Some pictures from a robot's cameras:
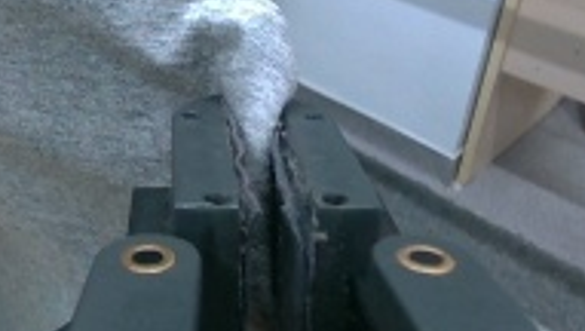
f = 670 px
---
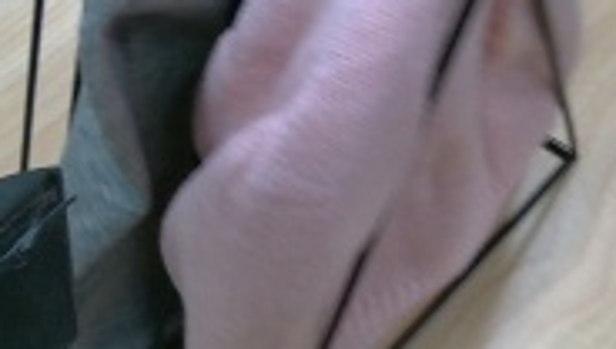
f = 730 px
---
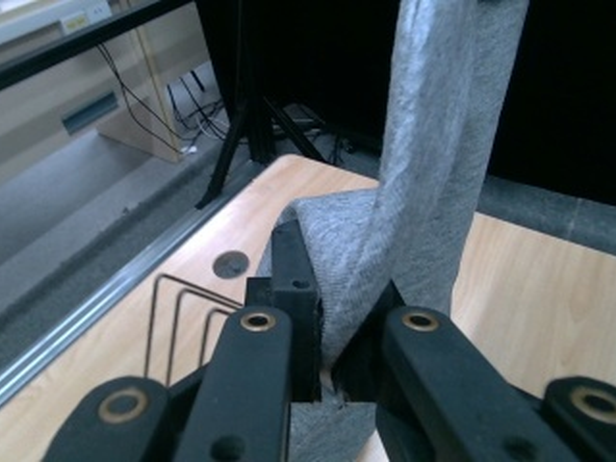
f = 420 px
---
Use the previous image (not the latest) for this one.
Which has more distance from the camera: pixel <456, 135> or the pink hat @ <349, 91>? I'd go with pixel <456, 135>.
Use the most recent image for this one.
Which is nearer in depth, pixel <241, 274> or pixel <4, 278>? Pretty sure it's pixel <241, 274>.
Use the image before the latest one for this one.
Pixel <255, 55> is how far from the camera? Maybe 0.16 m.
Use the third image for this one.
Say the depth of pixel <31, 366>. 1.08 m from the camera.
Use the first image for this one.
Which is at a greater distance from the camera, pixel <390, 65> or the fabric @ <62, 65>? Pixel <390, 65> sits farther back.
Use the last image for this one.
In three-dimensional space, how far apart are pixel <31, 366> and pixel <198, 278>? Looks like 0.88 m.
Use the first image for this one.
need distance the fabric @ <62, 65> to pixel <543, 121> About 1.98 m apart.
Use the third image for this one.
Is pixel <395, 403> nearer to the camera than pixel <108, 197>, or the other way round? Pixel <395, 403>, by the look of it.
